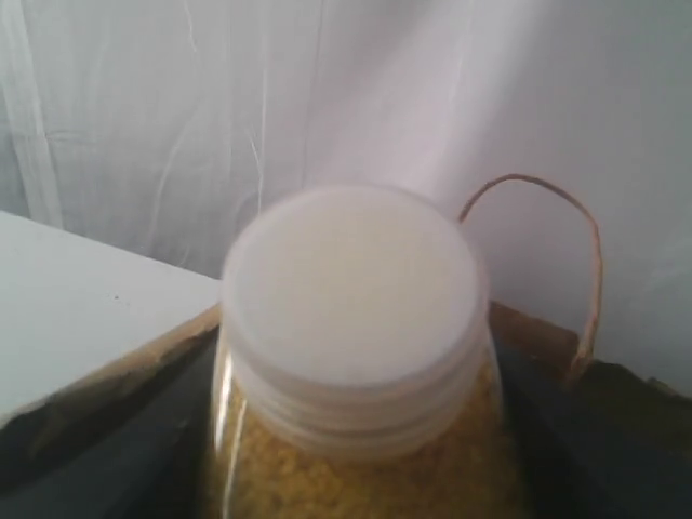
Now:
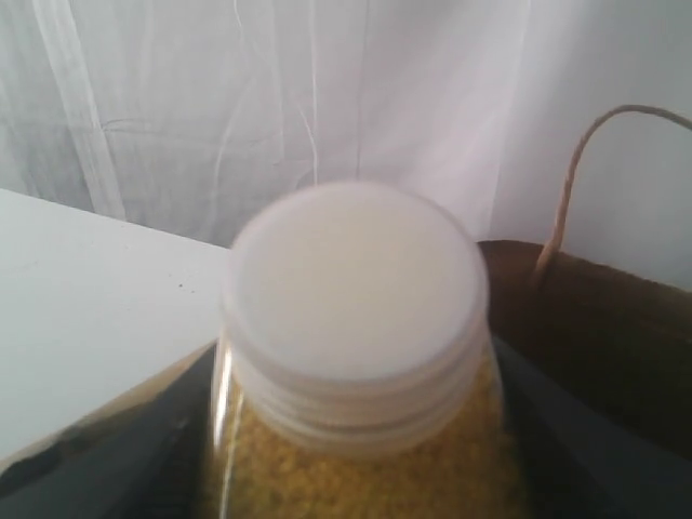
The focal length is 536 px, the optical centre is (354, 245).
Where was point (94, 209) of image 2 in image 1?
[31, 216]
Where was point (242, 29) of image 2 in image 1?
[195, 56]
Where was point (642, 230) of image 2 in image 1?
[551, 268]
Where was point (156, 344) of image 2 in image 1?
[85, 355]
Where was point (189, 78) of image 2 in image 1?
[139, 96]
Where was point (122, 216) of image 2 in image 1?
[60, 226]
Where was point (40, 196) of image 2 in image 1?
out of view
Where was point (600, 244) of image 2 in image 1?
[515, 278]
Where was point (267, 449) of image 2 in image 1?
moved
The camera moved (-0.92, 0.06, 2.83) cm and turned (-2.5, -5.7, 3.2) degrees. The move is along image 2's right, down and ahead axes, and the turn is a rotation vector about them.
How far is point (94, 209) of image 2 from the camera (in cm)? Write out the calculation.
In image 1: (31, 216)
Lens distortion: small
With the camera's turn undone = (31, 216) rotated by (2.5, 5.7, -3.2) degrees = (97, 210)
Parallax in x = 97 - 94 = 3 px, too small to triangulate
Depth ≈ 65.9 cm
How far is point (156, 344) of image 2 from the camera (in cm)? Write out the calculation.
In image 1: (85, 355)
Lens distortion: small
With the camera's turn undone = (85, 355) rotated by (2.5, 5.7, -3.2) degrees = (156, 339)
Parallax in y = 339 - 344 = -5 px, too small to triangulate
Depth ≈ 48.0 cm
